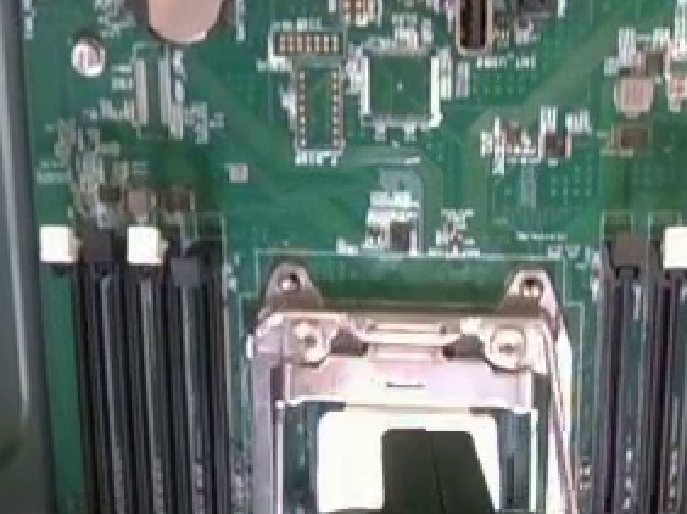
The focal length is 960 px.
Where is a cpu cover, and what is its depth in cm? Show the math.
Location: (398, 337)
Edges: (251, 404), (572, 393)
Size in pixels = √((572 - 251)² + (404 - 393)²) = 321 px
Physical size ≈ 7.5 cm
Distance from the camera = focal length × physical size / size in pixels = 960 × 7.5 / 321 = 22.4 cm
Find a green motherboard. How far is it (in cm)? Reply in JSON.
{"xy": [666, 81], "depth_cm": 20.6}
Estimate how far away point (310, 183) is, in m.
0.221
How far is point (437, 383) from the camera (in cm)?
21.8
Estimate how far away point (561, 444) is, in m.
0.222
